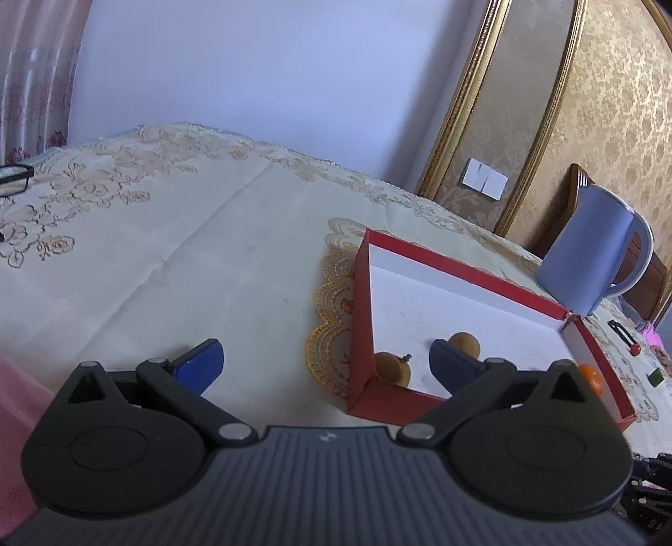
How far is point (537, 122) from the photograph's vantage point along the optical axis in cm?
80.3

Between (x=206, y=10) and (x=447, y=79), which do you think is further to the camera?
(x=447, y=79)

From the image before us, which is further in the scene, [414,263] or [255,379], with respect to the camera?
[414,263]

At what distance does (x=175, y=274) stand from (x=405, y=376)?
0.549 ft

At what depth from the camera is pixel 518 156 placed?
86.6 cm

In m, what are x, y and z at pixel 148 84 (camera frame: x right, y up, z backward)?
(-0.554, 0.561, -0.733)

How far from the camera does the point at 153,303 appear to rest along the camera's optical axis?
6.86 inches

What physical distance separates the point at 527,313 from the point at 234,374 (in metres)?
0.341

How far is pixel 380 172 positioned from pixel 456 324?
30.67 inches

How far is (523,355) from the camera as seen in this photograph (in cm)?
26.0

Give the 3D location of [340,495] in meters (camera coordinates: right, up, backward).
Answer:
(0.002, -0.039, -0.043)

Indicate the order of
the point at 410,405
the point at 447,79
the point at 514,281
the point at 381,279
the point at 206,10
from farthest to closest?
the point at 447,79
the point at 206,10
the point at 514,281
the point at 381,279
the point at 410,405

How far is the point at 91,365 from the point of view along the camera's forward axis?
0.077 meters

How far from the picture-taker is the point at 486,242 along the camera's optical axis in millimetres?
576

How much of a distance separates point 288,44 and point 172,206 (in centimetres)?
74.0

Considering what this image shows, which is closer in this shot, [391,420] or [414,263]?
[391,420]

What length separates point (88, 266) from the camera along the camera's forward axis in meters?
0.174

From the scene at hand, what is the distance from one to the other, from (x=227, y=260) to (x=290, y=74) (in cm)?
77.7

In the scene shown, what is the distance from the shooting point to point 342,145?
0.906 metres

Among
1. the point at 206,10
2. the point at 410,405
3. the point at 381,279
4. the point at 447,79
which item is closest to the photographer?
the point at 410,405

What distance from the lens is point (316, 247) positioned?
0.310m

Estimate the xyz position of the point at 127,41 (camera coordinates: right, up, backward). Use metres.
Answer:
(-0.630, 0.706, -0.639)

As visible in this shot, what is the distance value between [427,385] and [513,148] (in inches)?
38.43
